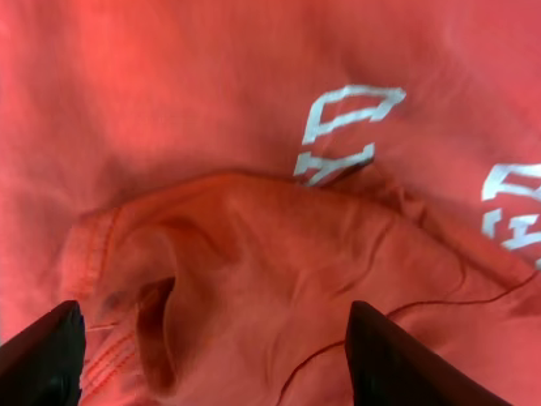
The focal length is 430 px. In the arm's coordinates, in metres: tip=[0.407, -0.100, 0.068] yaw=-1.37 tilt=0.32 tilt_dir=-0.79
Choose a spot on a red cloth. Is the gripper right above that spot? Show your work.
Red cloth: at (228, 264)
Where the gripper would land: (168, 214)
Offset right in the picture ≈ 0.021 m
Offset up in the picture ≈ -0.019 m
Picture right, in the arm's axes = (cos(yaw), sin(yaw)) = (cos(-1.37), sin(-1.37)) = (0.199, -0.980)
Picture up, in the arm's axes = (-sin(yaw), cos(yaw)) = (0.980, 0.199)
Move = offset right × picture right + offset up × picture up = 0.021 × (0.199, -0.980) + (-0.019) × (0.980, 0.199) = (-0.014, -0.024) m
Goal = tip + move = (0.407, -0.100) + (-0.014, -0.024) = (0.393, -0.124) m
Length of the move = √((-0.014)² + (-0.024)²) = 0.028 m
Lined up (within 0.02 m)? 0.028 ≥ 0.02, so no
